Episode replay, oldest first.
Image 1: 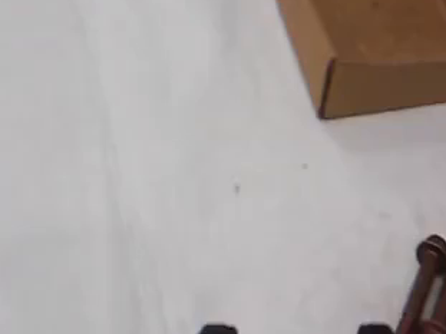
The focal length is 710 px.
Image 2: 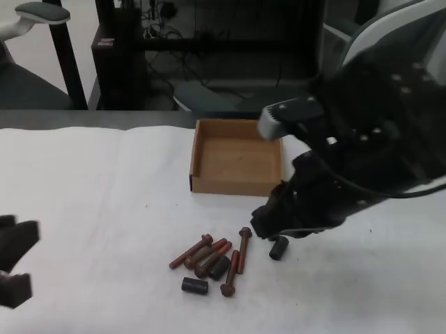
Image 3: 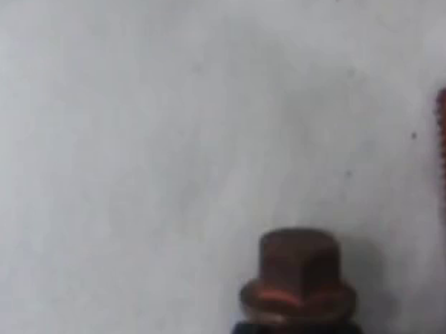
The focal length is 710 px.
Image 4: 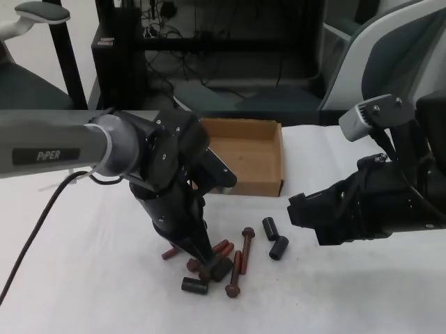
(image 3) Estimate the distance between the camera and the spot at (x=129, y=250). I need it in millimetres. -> 137 millimeters
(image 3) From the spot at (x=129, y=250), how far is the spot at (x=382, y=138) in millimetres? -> 52 millimeters
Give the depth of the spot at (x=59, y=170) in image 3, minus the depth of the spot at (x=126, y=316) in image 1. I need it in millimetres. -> -187 millimeters
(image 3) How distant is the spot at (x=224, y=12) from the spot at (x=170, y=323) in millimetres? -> 60 millimeters
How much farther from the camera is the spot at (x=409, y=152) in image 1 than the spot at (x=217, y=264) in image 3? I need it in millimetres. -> 283 millimeters
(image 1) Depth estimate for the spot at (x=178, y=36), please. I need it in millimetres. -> 458 millimeters
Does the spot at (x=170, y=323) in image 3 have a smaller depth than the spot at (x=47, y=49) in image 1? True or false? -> true
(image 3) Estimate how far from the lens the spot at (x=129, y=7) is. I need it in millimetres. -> 135 millimeters
